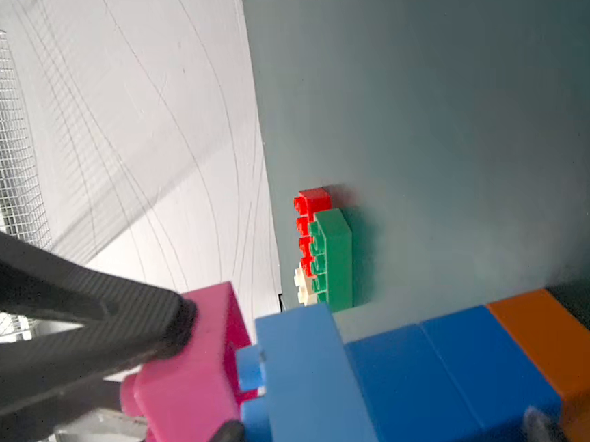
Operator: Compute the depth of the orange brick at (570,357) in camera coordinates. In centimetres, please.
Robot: Maybe 9.7 centimetres.
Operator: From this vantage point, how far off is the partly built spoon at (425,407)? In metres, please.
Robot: Approximately 0.091 metres.
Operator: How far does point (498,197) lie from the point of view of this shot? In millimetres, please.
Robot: Maybe 131 millimetres.
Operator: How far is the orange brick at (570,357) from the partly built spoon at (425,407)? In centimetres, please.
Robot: Somewhere around 3.7 centimetres.
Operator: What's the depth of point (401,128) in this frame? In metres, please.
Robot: Maybe 0.191 metres.
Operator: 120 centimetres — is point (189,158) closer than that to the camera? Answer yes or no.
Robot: yes
